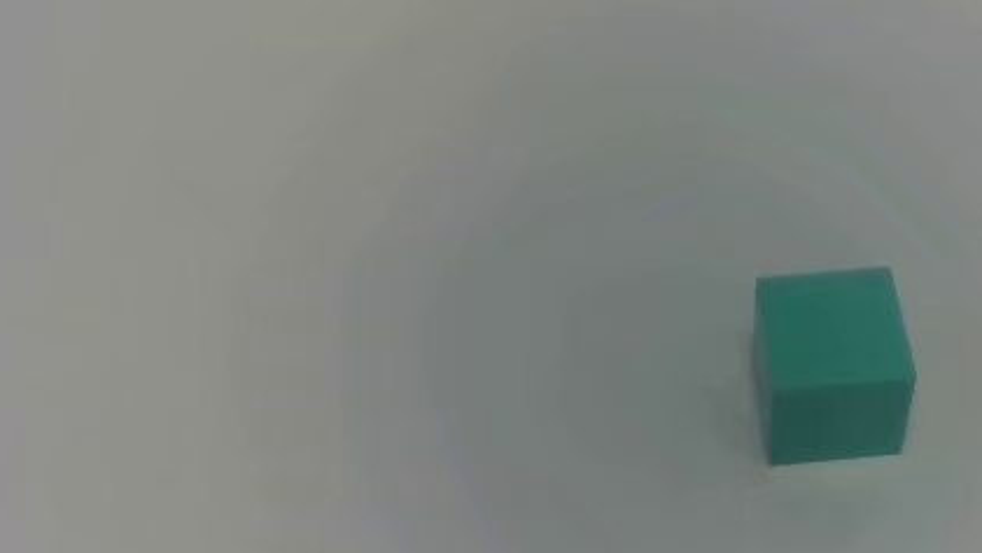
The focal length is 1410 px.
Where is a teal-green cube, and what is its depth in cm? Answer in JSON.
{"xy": [833, 365], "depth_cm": 39.5}
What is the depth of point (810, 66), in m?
0.52
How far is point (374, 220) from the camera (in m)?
0.48
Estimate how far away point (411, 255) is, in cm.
47.2
